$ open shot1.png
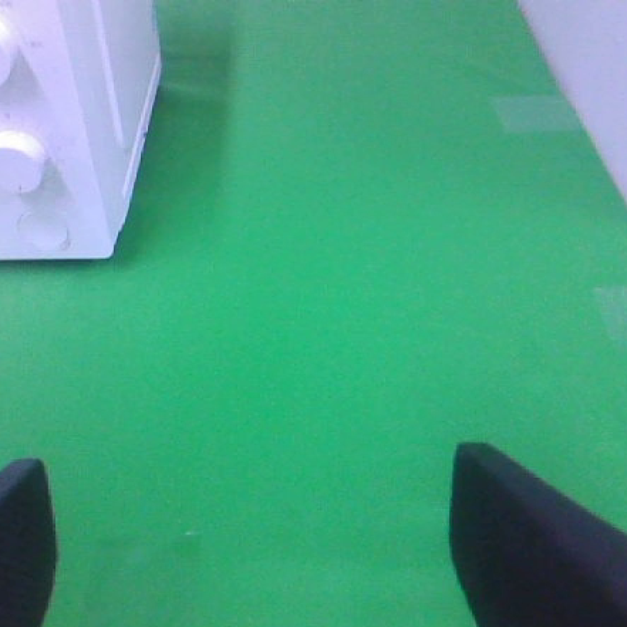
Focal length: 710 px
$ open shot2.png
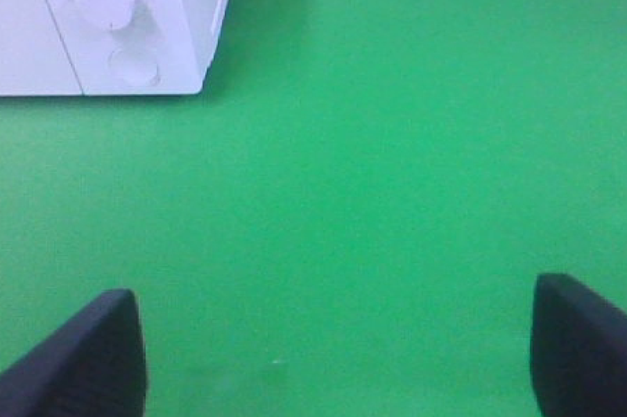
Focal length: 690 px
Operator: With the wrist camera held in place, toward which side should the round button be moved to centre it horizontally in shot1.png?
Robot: Right
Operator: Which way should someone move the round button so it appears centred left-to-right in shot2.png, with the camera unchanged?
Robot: Right
